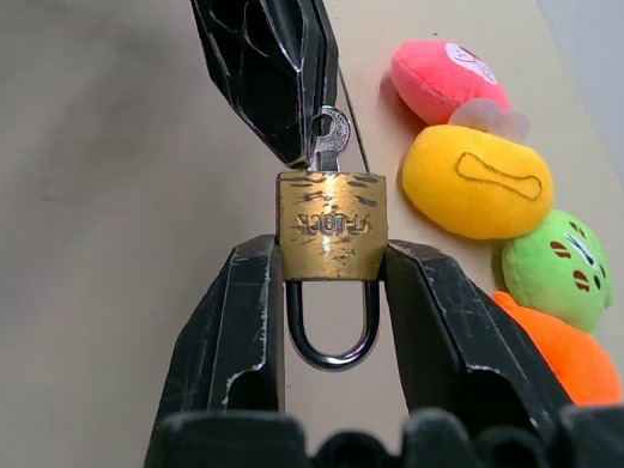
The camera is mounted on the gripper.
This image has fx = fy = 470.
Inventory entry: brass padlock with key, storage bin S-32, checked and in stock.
Taking depth into account, what's the distance between the brass padlock near [332, 224] and the small silver key near [329, 135]?
Answer: 0.9 in
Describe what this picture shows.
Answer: Black gripper jaws hold a brass padlock with a silver key in it, above a pale surface with colorful plush toys on the right.
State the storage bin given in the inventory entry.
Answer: S-32
Please tell me the depth of the brass padlock near [332, 224] as seen from the camera.
Answer: 4.4 in
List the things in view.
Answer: Padlock, key, black gripper parts, plush toys
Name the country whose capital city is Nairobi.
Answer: Nairobi is the capital of Kenya.
Please verify whether the lens is less than 6 in from point [387, 58]. Yes or no?
Answer: No
